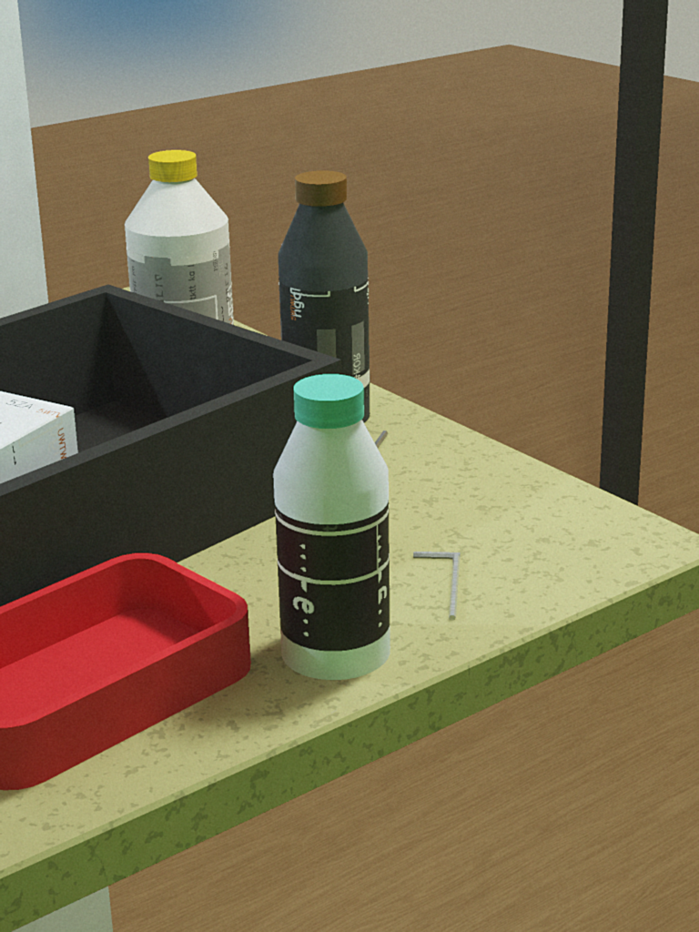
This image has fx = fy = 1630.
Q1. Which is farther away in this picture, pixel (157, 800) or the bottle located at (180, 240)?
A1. The bottle located at (180, 240)

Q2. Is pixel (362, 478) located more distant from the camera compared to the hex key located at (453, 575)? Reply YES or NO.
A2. NO

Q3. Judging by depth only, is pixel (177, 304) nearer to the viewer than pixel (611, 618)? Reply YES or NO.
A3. NO

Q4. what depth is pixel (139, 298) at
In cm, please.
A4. 98.8 centimetres

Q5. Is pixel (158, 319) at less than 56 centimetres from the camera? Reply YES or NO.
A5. NO

